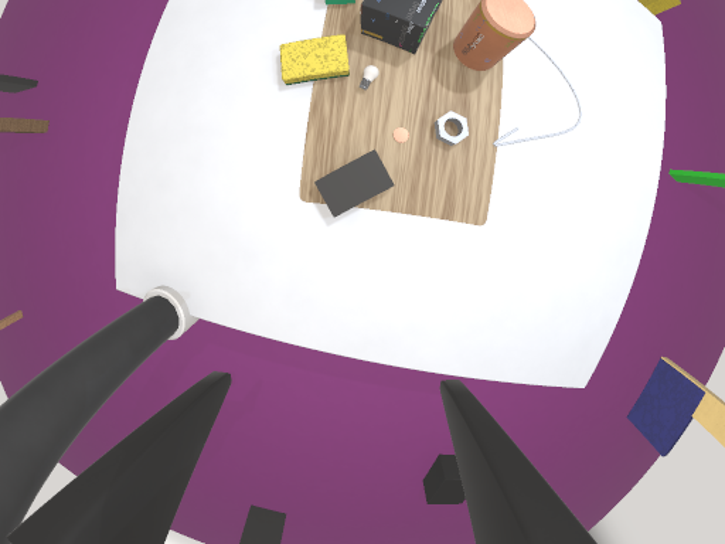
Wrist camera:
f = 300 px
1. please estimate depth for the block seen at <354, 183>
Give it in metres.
~0.353 m
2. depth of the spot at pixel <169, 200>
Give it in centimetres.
~38.3 cm
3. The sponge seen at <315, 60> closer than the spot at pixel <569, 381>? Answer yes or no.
yes
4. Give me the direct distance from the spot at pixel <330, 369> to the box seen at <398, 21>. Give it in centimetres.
~149.3 cm
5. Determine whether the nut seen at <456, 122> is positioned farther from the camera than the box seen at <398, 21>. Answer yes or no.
yes
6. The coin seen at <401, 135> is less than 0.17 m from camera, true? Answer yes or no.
no
